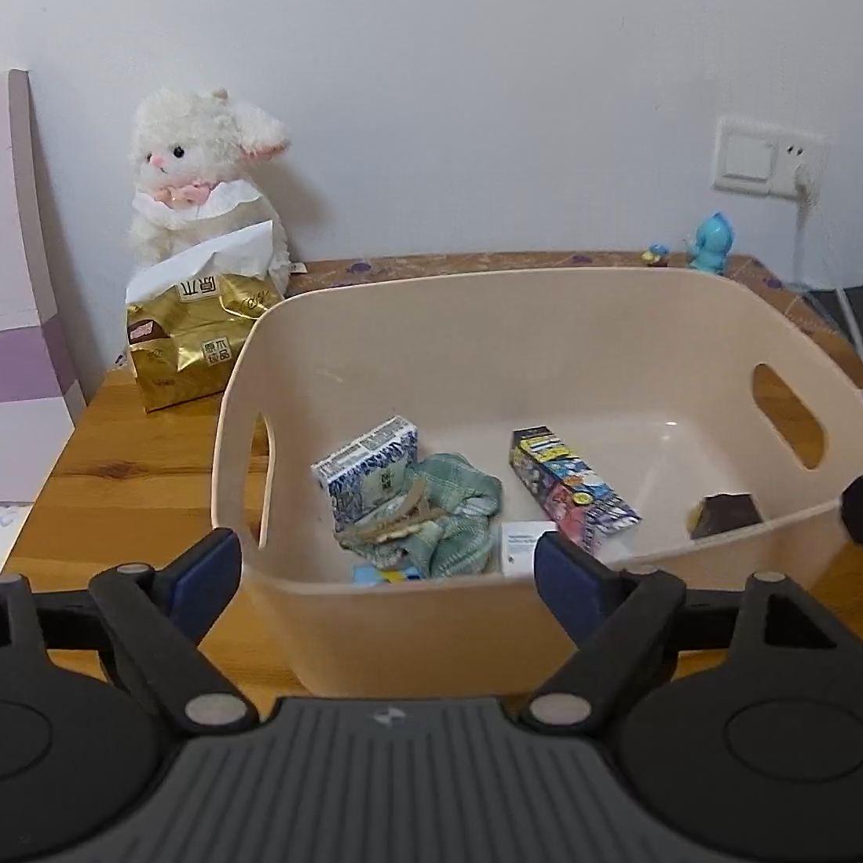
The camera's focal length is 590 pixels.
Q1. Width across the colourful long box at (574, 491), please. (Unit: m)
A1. 0.035m

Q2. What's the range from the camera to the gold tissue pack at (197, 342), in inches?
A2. 16.5in

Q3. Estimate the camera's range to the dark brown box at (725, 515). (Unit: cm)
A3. 27.3cm

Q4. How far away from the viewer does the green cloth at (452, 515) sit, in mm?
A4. 287mm

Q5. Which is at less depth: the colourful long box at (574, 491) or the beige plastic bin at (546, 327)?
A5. the colourful long box

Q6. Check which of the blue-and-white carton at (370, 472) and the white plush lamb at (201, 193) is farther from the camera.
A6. the white plush lamb

